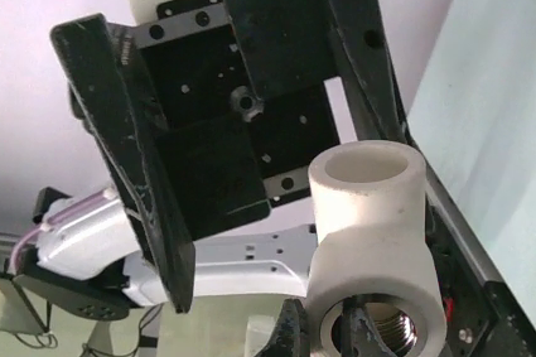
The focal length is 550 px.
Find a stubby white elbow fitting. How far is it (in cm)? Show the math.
Location: (372, 260)
Endpoints: (310, 265), (428, 250)
Size in the image = √((428 − 310)² + (265 − 250)²) = 119 px
True size ≈ 3.2 cm
Depth = focal length × true size ÷ size in the image = 550 × 3.2 ÷ 119 = 14.8 cm
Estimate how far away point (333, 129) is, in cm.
25.9
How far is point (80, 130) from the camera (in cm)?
73.2
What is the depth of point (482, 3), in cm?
60.0
